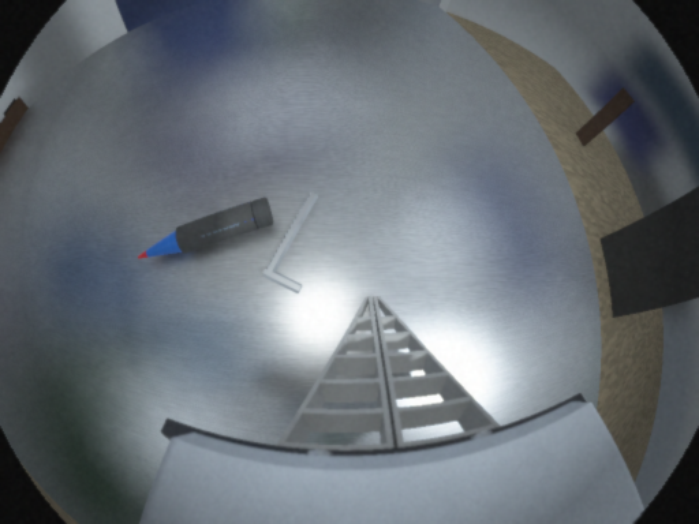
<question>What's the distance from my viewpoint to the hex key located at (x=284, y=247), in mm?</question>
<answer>120 millimetres</answer>
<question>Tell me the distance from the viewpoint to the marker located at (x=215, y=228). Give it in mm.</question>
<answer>108 millimetres</answer>
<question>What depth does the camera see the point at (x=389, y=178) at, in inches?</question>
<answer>5.7 inches</answer>
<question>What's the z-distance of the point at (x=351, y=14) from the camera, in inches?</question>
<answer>9.4 inches</answer>
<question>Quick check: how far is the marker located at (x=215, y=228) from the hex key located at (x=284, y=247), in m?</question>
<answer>0.038 metres</answer>
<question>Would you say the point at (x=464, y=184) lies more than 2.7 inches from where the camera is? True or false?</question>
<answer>True</answer>
